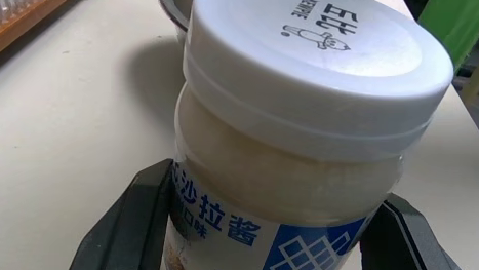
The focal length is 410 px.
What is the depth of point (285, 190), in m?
0.074
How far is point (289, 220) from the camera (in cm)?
7.9
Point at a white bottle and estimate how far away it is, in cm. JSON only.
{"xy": [314, 83], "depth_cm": 6.2}
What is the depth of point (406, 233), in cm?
8.4
